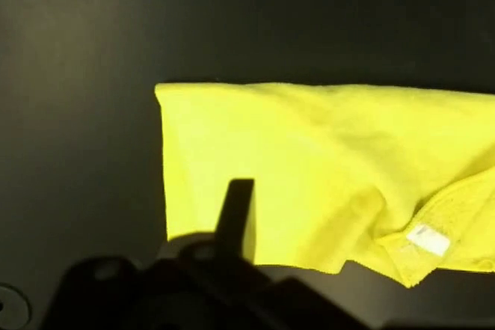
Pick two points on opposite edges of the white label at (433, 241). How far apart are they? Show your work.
Real size ≈ 3.7 cm
Edges: (411, 229), (447, 249)
Apparent size = √((447 − 411)² + (249 − 229)²) = 41 px
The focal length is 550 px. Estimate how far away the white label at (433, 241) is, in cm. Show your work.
Depth = focal length × real size ÷ apparent size = 550 × 3.7 ÷ 41 = 49.6 cm
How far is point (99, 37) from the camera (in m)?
0.492
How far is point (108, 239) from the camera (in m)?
0.564
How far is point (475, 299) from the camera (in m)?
0.507
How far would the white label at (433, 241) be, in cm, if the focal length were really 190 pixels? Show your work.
Depth = focal length × real size ÷ apparent size = 190 × 3.7 ÷ 41 = 17.1 cm
